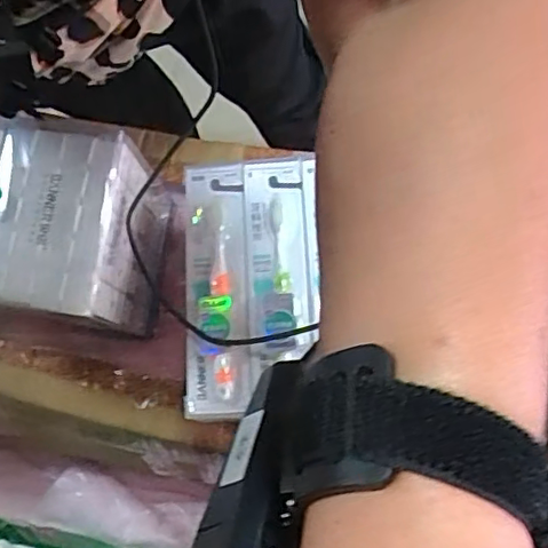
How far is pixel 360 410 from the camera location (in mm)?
157

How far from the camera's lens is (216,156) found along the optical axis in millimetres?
789

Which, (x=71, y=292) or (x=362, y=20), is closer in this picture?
(x=362, y=20)

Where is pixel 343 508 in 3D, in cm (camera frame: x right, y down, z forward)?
(1.6, 5.2, 14.9)

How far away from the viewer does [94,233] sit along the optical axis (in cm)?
56.1

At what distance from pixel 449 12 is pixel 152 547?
0.839 meters

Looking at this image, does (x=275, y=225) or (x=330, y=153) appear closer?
(x=330, y=153)

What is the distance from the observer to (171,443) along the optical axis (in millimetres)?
712

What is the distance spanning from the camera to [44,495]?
903 mm

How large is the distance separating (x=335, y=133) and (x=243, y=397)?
42.0 centimetres

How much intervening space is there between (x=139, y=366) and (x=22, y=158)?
259mm

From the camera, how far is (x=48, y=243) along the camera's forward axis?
55.4cm

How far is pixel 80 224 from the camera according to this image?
56.0 cm

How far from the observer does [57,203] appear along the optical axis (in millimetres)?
562

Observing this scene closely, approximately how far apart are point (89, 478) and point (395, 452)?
85.3cm

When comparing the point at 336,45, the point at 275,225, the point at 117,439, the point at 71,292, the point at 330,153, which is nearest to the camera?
the point at 330,153

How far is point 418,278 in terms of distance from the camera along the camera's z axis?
16.6 cm

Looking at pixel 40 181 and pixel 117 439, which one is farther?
pixel 117 439

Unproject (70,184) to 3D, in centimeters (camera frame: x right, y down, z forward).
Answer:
(-17.4, -7.6, 56.4)

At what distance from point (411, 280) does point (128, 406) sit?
61.0cm

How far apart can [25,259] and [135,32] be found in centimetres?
20.7

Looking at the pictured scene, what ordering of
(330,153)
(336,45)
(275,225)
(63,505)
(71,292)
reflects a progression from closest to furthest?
1. (330,153)
2. (336,45)
3. (71,292)
4. (275,225)
5. (63,505)

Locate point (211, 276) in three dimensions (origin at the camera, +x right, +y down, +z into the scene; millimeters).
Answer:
(-58, 2, 616)
